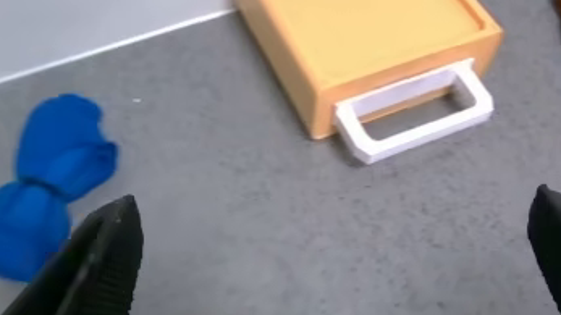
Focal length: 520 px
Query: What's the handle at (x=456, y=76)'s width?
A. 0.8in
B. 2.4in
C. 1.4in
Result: B
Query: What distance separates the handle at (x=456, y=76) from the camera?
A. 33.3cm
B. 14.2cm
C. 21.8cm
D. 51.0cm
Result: D
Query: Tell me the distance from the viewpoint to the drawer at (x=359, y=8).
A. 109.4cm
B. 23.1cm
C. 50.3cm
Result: C
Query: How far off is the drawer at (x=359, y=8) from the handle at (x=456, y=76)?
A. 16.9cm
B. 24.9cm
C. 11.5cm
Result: C
